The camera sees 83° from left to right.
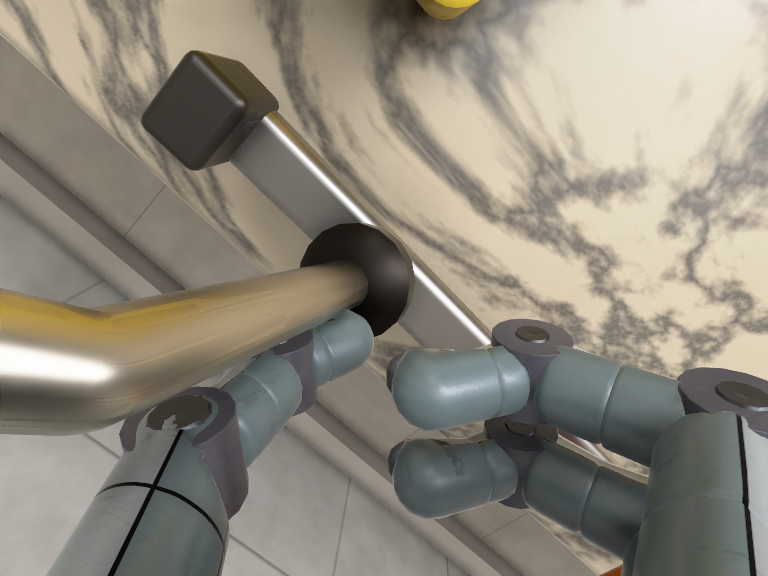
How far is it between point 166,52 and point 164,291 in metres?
1.068

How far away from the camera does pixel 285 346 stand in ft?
0.348

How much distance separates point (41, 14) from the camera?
0.200 m

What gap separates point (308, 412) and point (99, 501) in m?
1.262

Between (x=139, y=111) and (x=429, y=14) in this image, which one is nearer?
(x=429, y=14)

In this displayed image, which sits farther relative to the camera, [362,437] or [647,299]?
[362,437]

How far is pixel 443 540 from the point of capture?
1421 millimetres

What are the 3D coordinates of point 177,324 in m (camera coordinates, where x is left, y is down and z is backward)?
(0.030, 0.005, -0.063)

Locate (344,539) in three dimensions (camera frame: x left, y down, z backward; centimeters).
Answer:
(10.6, 67.6, -116.4)

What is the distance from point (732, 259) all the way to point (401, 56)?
195 millimetres

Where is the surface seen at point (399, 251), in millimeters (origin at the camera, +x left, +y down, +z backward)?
(-5, -12, -139)

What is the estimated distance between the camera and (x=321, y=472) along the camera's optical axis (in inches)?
49.74

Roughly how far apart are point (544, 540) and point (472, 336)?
1.652 m

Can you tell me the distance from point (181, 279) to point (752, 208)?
124.3 centimetres

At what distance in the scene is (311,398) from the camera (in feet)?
0.369

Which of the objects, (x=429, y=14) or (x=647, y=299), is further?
(x=647, y=299)

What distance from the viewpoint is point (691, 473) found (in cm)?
5.5

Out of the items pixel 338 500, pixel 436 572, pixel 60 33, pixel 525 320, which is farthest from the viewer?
pixel 436 572

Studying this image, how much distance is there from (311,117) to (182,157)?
0.084 meters

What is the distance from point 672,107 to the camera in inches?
7.76

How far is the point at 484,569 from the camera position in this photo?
1.462 meters

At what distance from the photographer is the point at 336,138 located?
21.2 cm

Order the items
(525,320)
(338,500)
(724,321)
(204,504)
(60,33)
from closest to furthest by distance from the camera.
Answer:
1. (204,504)
2. (525,320)
3. (60,33)
4. (724,321)
5. (338,500)
